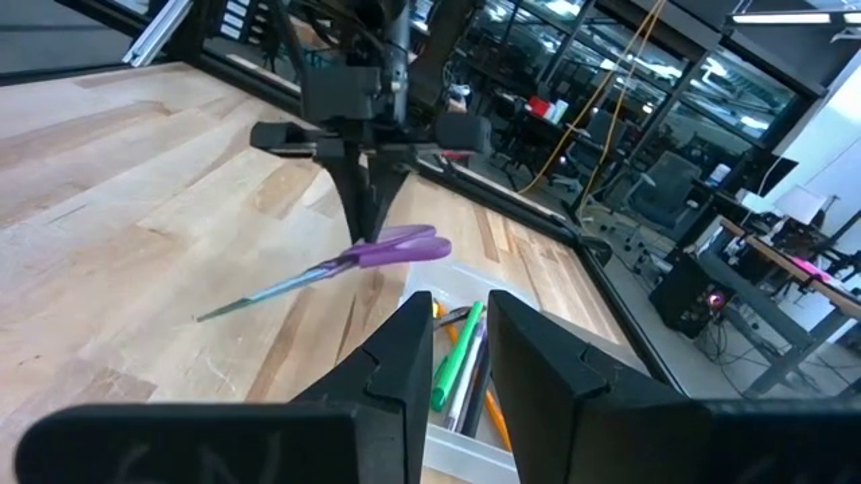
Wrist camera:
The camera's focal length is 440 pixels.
Along the gripper's pointing direction, how far is the fingertip plane from the scissors at pixel column 410, row 248? I need it in meters. Reply in plain English.
=> About 0.181 meters, forward only.
Tell me the sideways offset of the scissors at pixel column 410, row 248 relative to the end effector. I need it in meters. Reply in plain English.
=> About 0.023 meters left.
